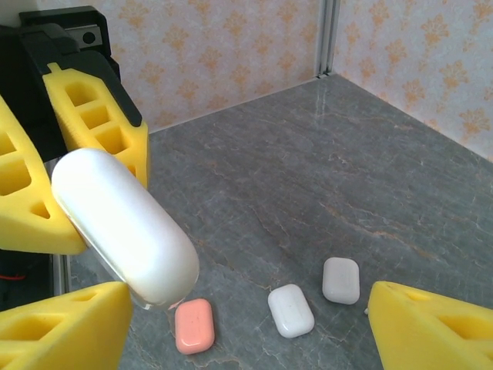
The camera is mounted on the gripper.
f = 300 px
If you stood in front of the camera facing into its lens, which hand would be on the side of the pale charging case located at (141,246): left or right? right
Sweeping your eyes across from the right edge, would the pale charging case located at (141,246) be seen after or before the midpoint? after
